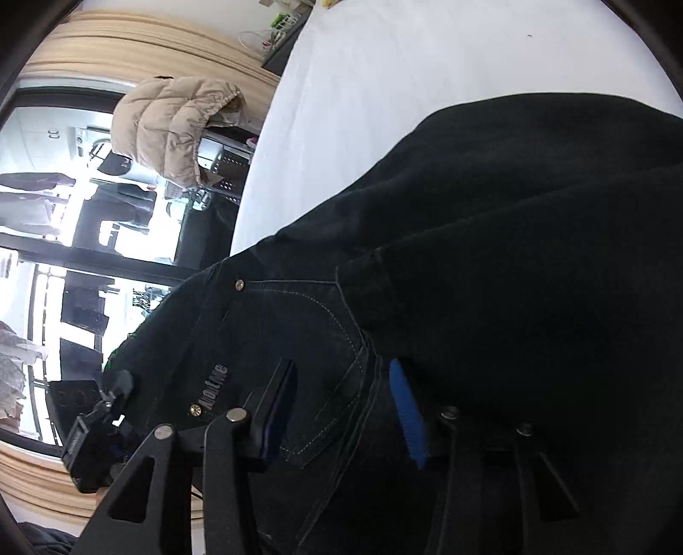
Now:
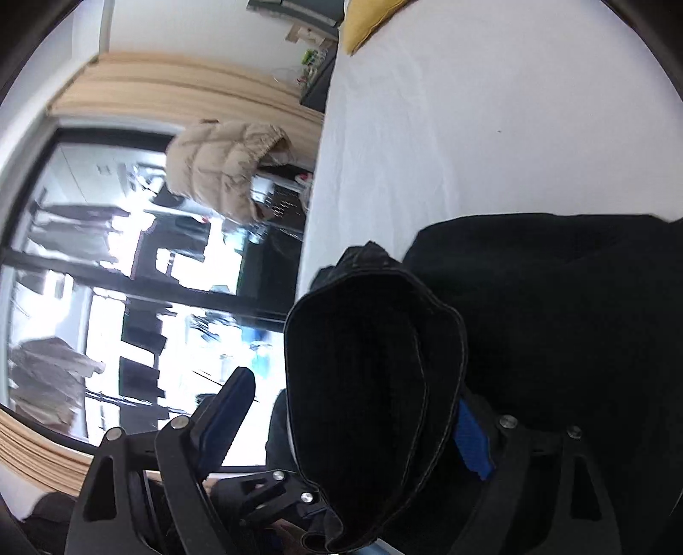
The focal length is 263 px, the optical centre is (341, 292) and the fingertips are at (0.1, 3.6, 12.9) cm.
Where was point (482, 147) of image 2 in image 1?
[498, 54]
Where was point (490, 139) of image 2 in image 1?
[509, 48]
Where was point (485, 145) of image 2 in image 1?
[502, 52]
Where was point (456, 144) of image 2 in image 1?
[457, 53]
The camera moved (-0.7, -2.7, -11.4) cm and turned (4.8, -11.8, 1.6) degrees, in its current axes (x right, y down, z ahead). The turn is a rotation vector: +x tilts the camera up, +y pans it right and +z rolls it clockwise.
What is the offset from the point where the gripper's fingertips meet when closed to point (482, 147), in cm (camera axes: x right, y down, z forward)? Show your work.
Match in image 1: (498, 54)
Lens distortion: too large to triangulate
Estimated depth ~ 19.4 cm
Right of the camera ~ 13.3 cm
Down from the camera ~ -13.6 cm
Offset = (right, down, depth) - fingertips = (13.3, -13.6, 19.4) - (0.1, 3.6, 12.9) = (13.2, -17.2, 6.5) cm
Between the fingers? no
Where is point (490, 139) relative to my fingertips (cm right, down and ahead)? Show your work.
Match in image 1: (509, 48)
Lens distortion: too large to triangulate
Estimated depth ~ 18.7 cm
Right of the camera ~ 14.1 cm
Down from the camera ~ -14.4 cm
Offset = (right, down, depth) - fingertips = (14.1, -14.4, 18.7) - (0.1, 3.6, 12.9) = (14.0, -18.0, 5.8) cm
Between the fingers? no
